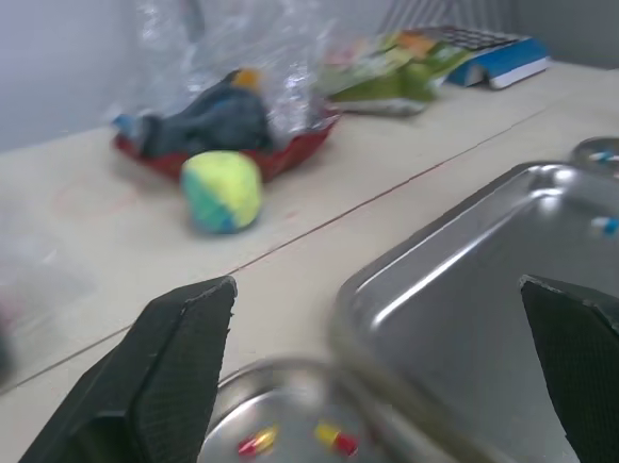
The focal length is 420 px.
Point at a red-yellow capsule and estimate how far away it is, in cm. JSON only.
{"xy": [254, 445], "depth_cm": 20.6}
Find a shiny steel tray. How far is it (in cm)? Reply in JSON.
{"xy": [424, 298], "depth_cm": 28.9}
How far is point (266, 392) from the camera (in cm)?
22.4
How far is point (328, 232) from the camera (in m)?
0.35
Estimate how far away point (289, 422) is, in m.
0.22
